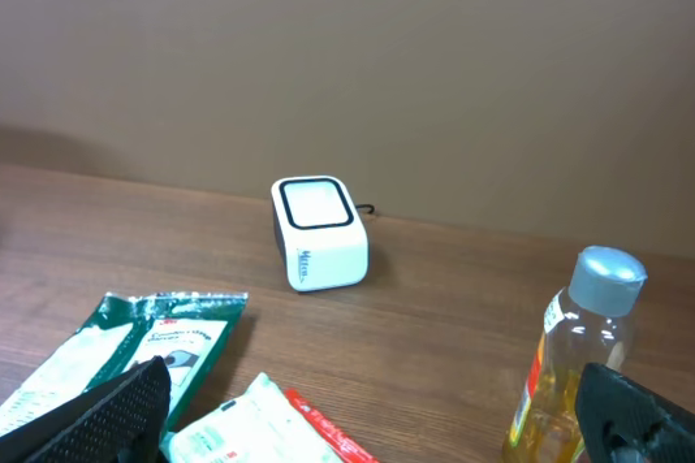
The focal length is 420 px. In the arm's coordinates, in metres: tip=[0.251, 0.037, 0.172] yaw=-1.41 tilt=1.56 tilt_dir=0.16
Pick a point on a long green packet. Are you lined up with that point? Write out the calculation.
Long green packet: at (173, 325)
Spot straight below the gripper: below the image
Gap right in the image ≈ -0.154 m
Gap up in the image ≈ 0.207 m
Image right, in the arm's axes = (cos(yaw), sin(yaw)) = (cos(-1.41), sin(-1.41)) = (0.160, -0.987)
Image up, in the arm's axes = (-sin(yaw), cos(yaw)) = (0.987, 0.160)
Move = gap right × image right + gap up × image up = -0.154 × (0.160, -0.987) + 0.207 × (0.987, 0.160) = (0.180, 0.185) m
Target = tip + move = (0.251, 0.037) + (0.180, 0.185) = (0.431, 0.222) m
Length of the move = √(0.180² + 0.185²) = 0.258 m
Lined up (within 0.02 m)? 0.258 ≥ 0.02, so no
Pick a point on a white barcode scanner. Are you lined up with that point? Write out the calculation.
White barcode scanner: at (318, 224)
Spot straight below the gripper: below the image
Gap right in the image ≈ -0.051 m
Gap up in the image ≈ 0.335 m
Image right, in the arm's axes = (cos(yaw), sin(yaw)) = (cos(-1.41), sin(-1.41)) = (0.160, -0.987)
Image up, in the arm's axes = (-sin(yaw), cos(yaw)) = (0.987, 0.160)
Move = gap right × image right + gap up × image up = -0.051 × (0.160, -0.987) + 0.335 × (0.987, 0.160) = (0.322, 0.104) m
Target = tip + move = (0.251, 0.037) + (0.322, 0.104) = (0.573, 0.141) m
Length of the move = √(0.322² + 0.104²) = 0.338 m
Lined up (within 0.02 m)? 0.338 ≥ 0.02, so no
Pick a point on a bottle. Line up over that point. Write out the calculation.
Bottle: at (587, 334)
Spot straight below the gripper: below the image
Gap right in the image ≈ 0.116 m
Gap up in the image ≈ 0.103 m
Image right, in the arm's axes = (cos(yaw), sin(yaw)) = (cos(-1.41), sin(-1.41)) = (0.160, -0.987)
Image up, in the arm's axes = (-sin(yaw), cos(yaw)) = (0.987, 0.160)
Move = gap right × image right + gap up × image up = 0.116 × (0.160, -0.987) + 0.103 × (0.987, 0.160) = (0.120, -0.098) m
Target = tip + move = (0.251, 0.037) + (0.120, -0.098) = (0.371, -0.061) m
Length of the move = √(0.120² + (-0.098)²) = 0.155 m
Lined up before the move (within 0.02 m)? 0.155 ≥ 0.02, so no
